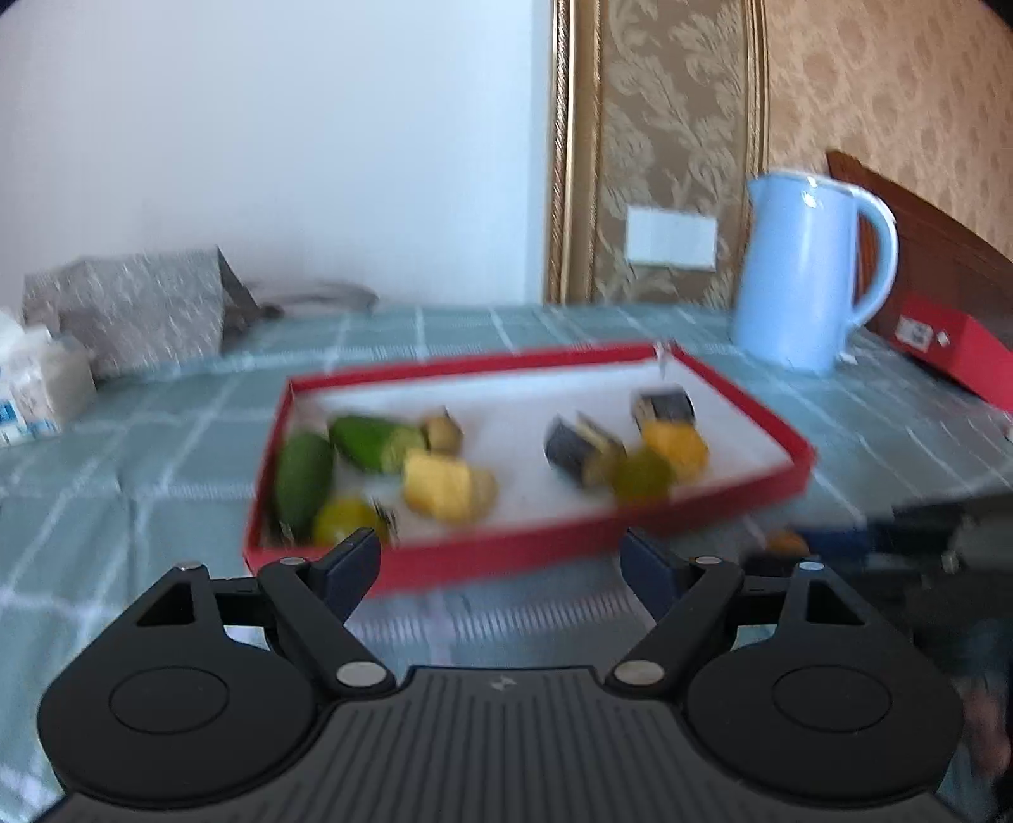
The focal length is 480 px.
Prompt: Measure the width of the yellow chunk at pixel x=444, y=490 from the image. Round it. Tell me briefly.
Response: About 0.03 m across.

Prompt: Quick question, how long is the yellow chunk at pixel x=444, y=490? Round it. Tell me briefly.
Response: Roughly 0.05 m at its longest.

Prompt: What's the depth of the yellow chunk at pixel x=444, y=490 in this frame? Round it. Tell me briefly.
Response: Somewhere near 0.23 m.

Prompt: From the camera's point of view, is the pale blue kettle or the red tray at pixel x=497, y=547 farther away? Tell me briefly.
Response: I'd go with the pale blue kettle.

